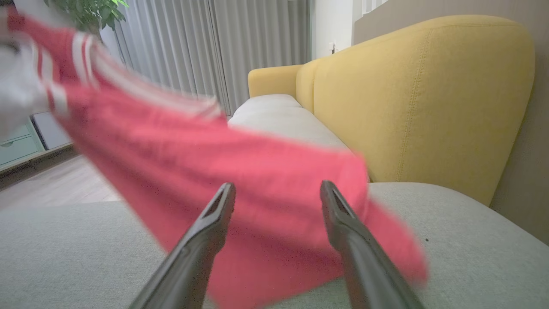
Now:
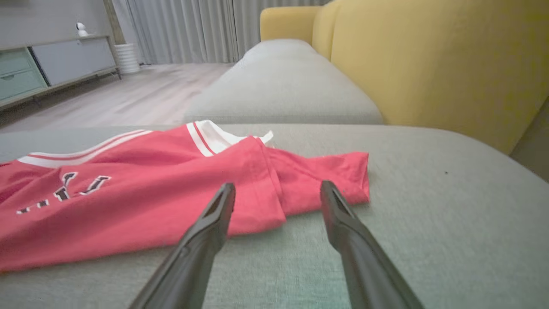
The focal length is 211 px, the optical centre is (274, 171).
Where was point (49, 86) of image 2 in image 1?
[46, 150]
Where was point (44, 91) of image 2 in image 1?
[41, 155]
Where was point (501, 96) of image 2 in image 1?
[472, 145]
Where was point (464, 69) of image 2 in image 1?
[432, 126]
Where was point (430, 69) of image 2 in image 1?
[402, 127]
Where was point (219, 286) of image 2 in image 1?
out of view
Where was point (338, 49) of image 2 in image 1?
[319, 103]
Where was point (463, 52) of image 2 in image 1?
[428, 112]
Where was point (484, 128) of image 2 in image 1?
[463, 174]
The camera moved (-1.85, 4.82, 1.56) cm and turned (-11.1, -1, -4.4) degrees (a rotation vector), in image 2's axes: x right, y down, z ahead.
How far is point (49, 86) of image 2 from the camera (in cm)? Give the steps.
In image 1: (46, 150)
Lens distortion: too large to triangulate
Depth ≈ 172.4 cm
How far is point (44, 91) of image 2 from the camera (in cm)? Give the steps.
In image 1: (41, 155)
Lens distortion: too large to triangulate
Depth ≈ 168.6 cm
